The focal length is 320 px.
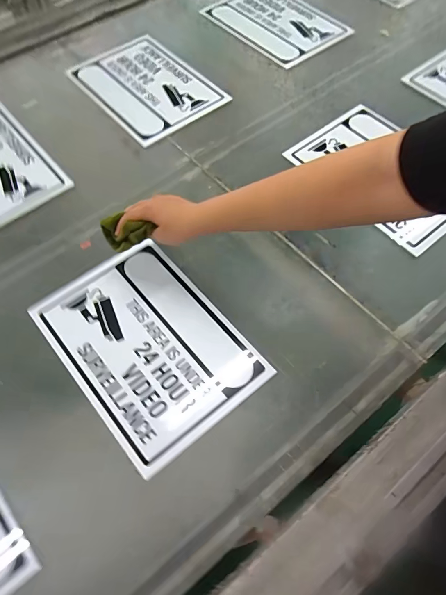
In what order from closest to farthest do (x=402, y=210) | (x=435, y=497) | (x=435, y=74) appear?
(x=402, y=210)
(x=435, y=497)
(x=435, y=74)

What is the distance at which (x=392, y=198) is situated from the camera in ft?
1.00

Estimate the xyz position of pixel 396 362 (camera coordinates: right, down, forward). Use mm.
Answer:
(280, 112, 497)

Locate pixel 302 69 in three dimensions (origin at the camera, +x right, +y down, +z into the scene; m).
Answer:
(0.196, -0.520, 0.909)

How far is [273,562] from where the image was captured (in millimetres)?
345

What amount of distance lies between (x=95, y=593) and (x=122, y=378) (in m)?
0.28

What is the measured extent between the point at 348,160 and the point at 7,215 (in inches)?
24.84

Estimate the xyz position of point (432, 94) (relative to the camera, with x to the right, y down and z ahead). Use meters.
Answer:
(0.493, -0.448, 0.863)

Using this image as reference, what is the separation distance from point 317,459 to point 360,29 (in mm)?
1128

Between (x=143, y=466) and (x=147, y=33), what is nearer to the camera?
(x=143, y=466)

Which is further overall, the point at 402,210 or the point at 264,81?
the point at 264,81

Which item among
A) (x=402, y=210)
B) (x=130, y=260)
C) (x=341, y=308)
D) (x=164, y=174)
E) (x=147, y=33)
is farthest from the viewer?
(x=147, y=33)

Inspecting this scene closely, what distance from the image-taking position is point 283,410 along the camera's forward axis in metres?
0.46

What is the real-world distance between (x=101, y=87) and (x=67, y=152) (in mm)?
249

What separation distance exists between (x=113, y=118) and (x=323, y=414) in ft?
2.57

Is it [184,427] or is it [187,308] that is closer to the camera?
[184,427]

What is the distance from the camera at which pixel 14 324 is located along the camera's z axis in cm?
54.1

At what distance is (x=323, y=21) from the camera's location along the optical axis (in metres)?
1.03

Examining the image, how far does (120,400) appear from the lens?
46.7 centimetres

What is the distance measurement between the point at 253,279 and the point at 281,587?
0.46m

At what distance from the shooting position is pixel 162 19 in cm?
106.5

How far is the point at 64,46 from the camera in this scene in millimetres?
959

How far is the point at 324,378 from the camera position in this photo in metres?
0.48
